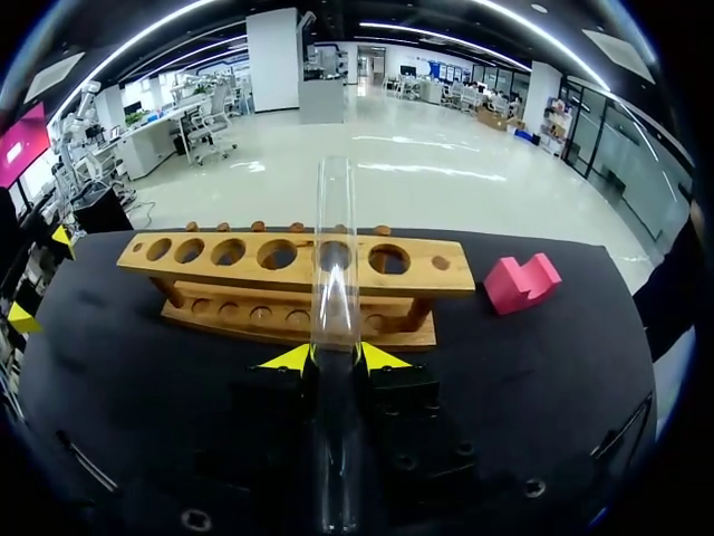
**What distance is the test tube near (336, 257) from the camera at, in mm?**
I'd say 102 mm.

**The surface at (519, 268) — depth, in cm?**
Estimated at 17.7 cm.

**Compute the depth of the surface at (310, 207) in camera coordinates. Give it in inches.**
The depth is 66.4 in.

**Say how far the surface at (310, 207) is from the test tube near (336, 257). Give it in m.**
About 1.646 m apart.

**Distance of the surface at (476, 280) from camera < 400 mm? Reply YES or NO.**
YES

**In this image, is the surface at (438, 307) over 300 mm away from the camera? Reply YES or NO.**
NO

